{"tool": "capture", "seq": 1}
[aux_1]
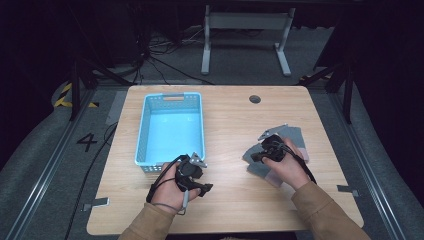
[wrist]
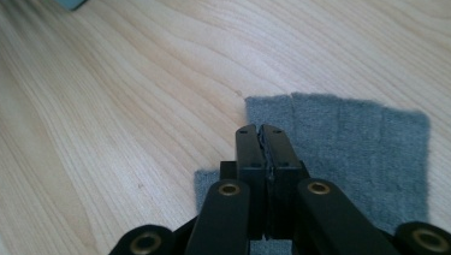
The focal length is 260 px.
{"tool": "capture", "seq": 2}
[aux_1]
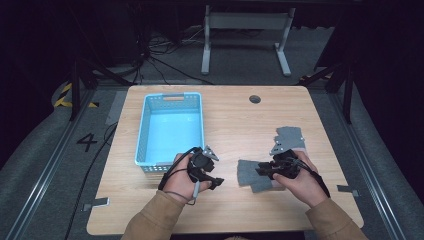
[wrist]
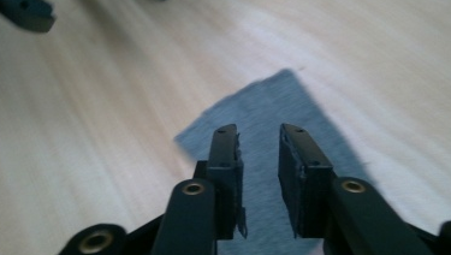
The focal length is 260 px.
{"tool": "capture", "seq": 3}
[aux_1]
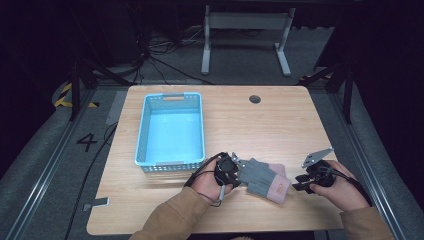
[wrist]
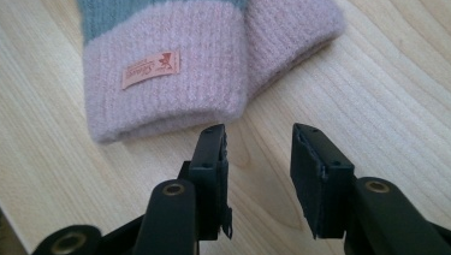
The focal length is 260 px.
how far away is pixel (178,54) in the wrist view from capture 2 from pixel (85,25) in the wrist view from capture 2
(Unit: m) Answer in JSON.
{"value_m": 0.096}

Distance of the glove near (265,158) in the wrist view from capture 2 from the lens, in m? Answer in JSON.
{"value_m": 0.162}

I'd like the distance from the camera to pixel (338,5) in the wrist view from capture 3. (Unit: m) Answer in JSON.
{"value_m": 0.139}

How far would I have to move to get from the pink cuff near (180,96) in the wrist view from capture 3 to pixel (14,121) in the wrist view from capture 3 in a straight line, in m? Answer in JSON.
{"value_m": 0.108}

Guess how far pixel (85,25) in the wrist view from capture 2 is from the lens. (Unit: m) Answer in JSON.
{"value_m": 0.234}

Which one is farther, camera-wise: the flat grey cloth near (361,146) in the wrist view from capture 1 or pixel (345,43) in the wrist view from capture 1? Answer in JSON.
{"value": "pixel (345,43) in the wrist view from capture 1"}

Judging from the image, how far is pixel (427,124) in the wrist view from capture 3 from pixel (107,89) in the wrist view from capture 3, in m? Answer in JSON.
{"value_m": 0.156}

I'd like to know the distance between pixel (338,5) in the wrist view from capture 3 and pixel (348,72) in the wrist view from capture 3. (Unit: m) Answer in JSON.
{"value_m": 0.038}

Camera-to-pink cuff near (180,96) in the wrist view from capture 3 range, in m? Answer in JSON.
{"value_m": 0.106}

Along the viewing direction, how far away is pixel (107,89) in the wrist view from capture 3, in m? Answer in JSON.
{"value_m": 0.121}

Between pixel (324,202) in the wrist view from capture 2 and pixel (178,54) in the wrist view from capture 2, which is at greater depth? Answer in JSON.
{"value": "pixel (178,54) in the wrist view from capture 2"}

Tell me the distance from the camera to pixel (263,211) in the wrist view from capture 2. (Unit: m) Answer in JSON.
{"value_m": 0.150}

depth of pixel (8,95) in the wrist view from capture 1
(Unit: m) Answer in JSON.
{"value_m": 0.176}

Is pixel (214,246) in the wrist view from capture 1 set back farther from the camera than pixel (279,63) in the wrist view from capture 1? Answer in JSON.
{"value": false}

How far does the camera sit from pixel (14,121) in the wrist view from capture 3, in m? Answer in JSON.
{"value_m": 0.149}

